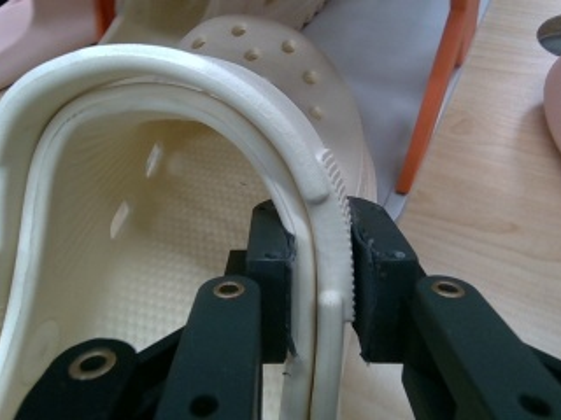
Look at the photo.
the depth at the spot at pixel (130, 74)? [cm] approximately 8.9 cm
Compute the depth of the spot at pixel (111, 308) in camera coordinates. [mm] approximately 162 mm
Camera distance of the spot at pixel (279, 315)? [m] approximately 0.079 m
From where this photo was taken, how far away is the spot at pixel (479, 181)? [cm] approximately 21.9 cm
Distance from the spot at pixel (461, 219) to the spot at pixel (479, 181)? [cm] approximately 2.9 cm
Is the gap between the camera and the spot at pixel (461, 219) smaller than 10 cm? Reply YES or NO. NO
